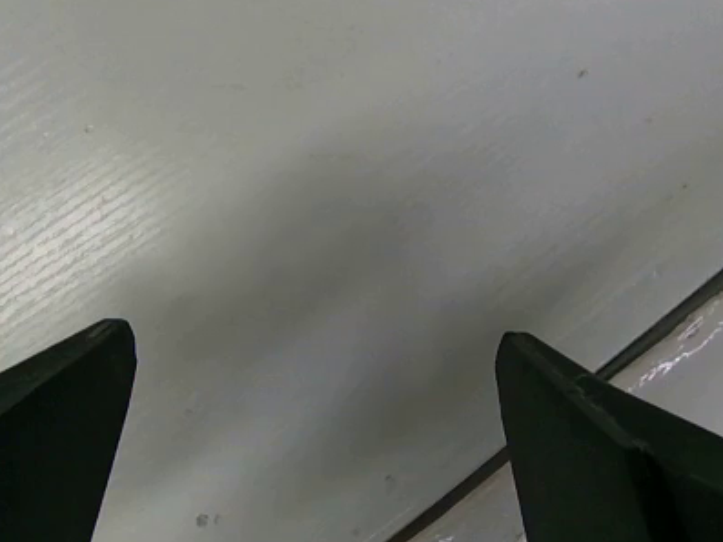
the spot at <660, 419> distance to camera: 9.7 cm
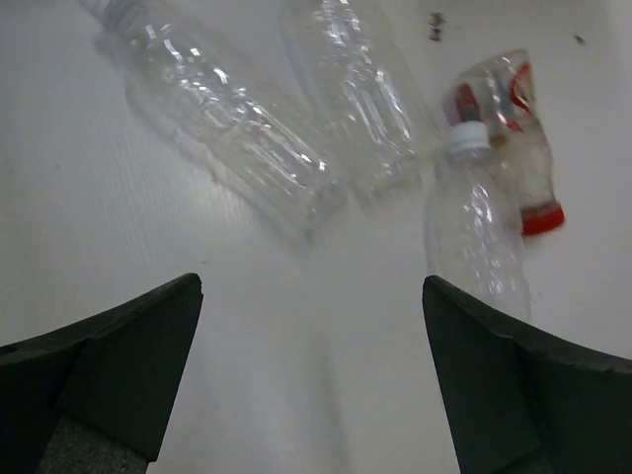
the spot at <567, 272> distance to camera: 36.1 cm
